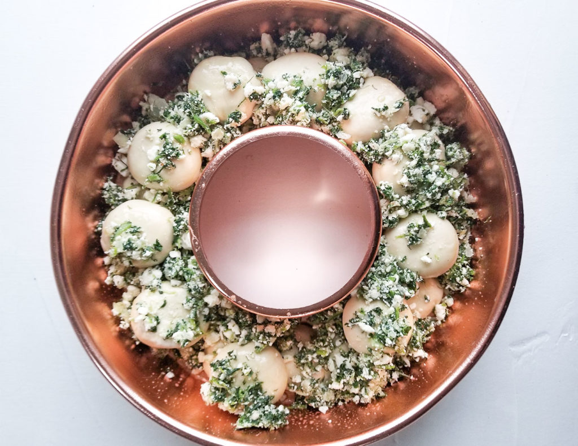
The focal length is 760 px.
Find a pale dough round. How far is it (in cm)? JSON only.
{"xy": [259, 367], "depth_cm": 38.7}
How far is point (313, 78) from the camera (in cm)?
39.2
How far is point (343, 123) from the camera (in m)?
0.392
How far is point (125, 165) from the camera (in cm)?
40.4
